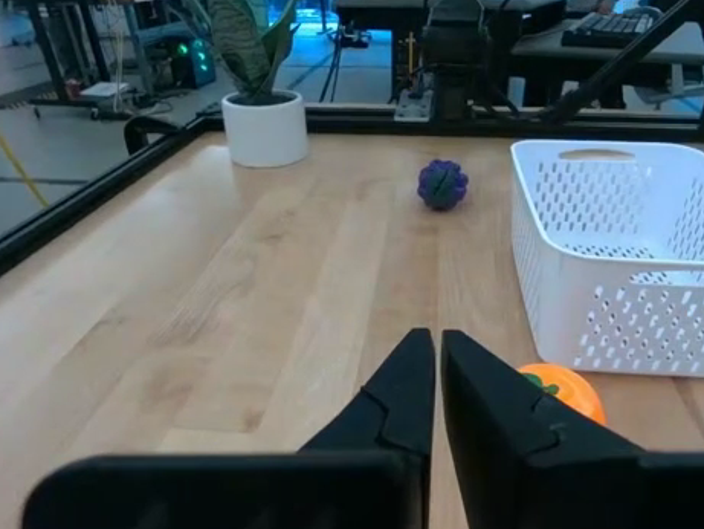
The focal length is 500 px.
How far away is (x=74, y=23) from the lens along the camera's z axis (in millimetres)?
3650

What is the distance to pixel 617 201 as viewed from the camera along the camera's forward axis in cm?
42.5

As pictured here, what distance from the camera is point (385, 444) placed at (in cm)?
6.0

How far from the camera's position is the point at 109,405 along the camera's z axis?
0.291m

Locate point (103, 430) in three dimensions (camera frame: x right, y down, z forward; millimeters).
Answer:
(-133, 89, 276)

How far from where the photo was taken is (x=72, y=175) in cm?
285.1

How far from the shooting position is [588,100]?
2.199ft

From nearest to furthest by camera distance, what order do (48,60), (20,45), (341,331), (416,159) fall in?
1. (341,331)
2. (416,159)
3. (48,60)
4. (20,45)

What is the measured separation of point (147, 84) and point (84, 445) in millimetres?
3958

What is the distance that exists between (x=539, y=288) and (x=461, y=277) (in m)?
0.103

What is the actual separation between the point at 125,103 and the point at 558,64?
3521mm

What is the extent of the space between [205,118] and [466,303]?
1.761 feet

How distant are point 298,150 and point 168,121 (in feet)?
0.633

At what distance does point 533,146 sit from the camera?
1.372 ft

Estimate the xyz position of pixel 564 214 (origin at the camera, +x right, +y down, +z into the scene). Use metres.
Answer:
(0.196, -0.046, 0.439)

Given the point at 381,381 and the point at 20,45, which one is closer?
the point at 381,381

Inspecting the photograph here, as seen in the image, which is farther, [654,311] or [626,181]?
[626,181]

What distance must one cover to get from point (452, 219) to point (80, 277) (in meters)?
0.324

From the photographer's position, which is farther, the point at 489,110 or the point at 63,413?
the point at 489,110

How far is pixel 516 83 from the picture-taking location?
1.044 m

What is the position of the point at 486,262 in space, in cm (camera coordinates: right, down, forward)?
(11.2, -0.2, 40.4)

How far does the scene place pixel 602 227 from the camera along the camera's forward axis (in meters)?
0.435

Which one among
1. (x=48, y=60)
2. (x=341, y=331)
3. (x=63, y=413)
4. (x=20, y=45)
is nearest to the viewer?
(x=63, y=413)
